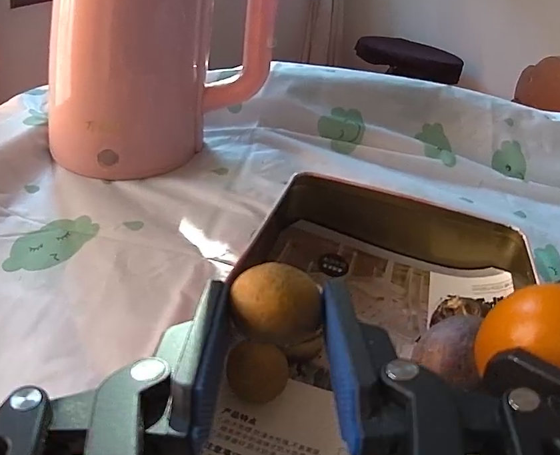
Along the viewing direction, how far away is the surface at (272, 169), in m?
0.337 m.

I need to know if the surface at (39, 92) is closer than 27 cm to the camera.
No.

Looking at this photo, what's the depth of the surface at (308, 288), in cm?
11.5 cm.

